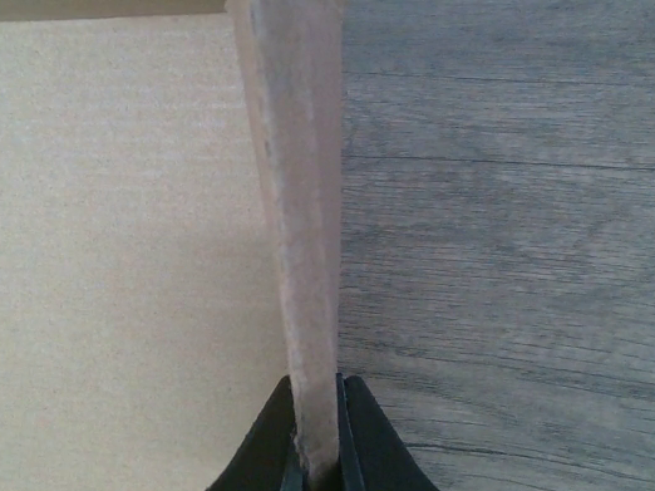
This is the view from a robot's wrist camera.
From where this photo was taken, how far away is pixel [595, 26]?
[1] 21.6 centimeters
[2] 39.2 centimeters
[1] 21.6 centimeters

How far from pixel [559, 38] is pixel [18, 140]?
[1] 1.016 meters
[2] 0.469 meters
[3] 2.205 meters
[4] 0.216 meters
[4] 0.216 meters

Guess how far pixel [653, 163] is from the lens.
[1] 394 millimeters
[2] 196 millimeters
[2] 196 millimeters

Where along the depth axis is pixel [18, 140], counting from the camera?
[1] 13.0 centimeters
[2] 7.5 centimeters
[1] 13.0 centimeters

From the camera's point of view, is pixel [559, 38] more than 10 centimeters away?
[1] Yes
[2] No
[1] Yes

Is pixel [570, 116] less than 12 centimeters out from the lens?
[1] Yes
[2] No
[2] No

